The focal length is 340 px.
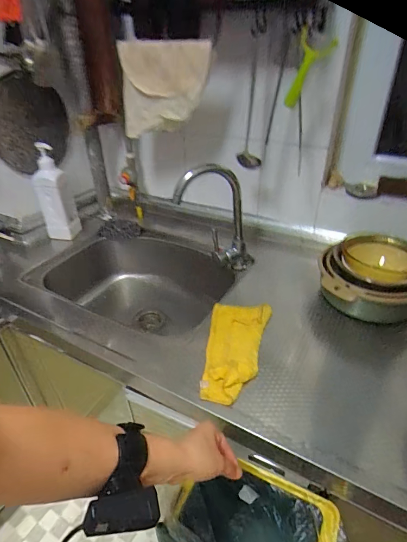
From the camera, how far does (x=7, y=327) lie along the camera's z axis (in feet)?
2.911

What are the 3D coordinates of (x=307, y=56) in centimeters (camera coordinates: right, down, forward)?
(19.7, -40.4, 63.9)

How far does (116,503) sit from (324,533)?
1.197ft

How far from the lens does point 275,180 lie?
3.039 feet

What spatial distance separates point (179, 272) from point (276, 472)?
0.702m

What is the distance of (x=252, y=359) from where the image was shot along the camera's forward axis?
630mm

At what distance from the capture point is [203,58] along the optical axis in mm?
673

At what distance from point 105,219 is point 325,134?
0.746m

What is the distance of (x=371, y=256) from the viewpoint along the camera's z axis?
0.793m

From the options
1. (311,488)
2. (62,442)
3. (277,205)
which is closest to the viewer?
(62,442)

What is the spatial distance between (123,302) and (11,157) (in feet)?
1.852

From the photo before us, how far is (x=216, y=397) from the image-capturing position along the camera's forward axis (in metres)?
0.577

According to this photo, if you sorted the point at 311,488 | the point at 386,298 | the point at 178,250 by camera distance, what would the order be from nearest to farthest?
the point at 311,488
the point at 386,298
the point at 178,250

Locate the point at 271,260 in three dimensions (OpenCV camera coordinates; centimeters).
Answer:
(21.3, -3.1, 106.1)

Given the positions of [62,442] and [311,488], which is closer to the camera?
[62,442]

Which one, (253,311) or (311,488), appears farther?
(253,311)

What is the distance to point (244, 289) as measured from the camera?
111.6 cm

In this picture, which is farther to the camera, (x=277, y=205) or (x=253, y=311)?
(x=277, y=205)

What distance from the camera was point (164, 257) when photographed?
1.131 metres

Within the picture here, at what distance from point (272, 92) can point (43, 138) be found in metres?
0.650

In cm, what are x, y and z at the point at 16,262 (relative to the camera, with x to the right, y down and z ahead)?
(-61.7, -2.8, 111.7)

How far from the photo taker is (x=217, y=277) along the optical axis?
1.160 metres

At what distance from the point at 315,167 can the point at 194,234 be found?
44.6 centimetres
